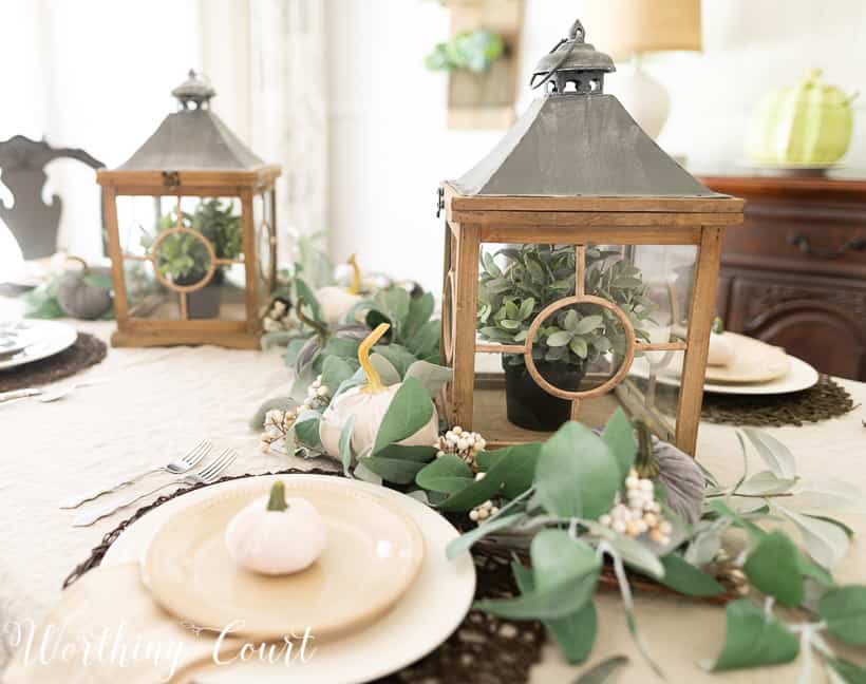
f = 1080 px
Input: Let me know the depth of the stacked plate at (739, 368). Report lengths in millimeters. Number only.
Output: 1399
Input: Let me know the depth of the dark metal roof cap at (580, 154). Report lengths in millimeters. Number only.
Output: 1034
Input: Let me know the depth of the cream dinner plate at (292, 599). Report lengths in millimeters. Number only.
Output: 835
Input: Let me know the depth of the woven placemat at (779, 406). Report lengths in millimeters. Number only.
Output: 1318
Input: Let me know the depth of the large wooden lantern at (579, 268). Report lengths in millimeters. Number only.
Output: 1030
Input: Let me know the depth of the silver fork at (190, 478). Report lengths in millimeters. Number only.
Output: 1062
Input: Depth-wise, pixel (200, 182) or pixel (618, 380): which comes first?
Output: pixel (618, 380)
